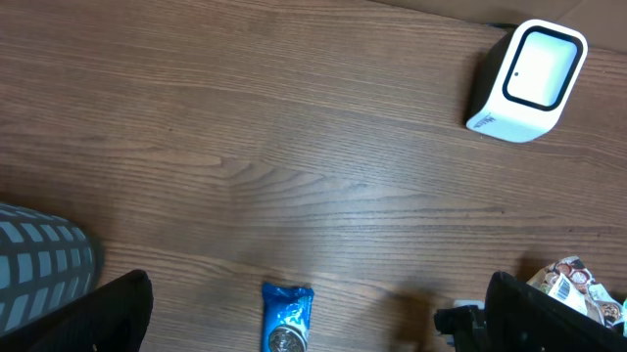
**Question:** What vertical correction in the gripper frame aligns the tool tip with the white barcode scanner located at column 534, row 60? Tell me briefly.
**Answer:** Move the gripper 3.4 cm up.

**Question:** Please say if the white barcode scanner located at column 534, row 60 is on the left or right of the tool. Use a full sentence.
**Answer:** From the hand's current position, the white barcode scanner located at column 534, row 60 is to the right.

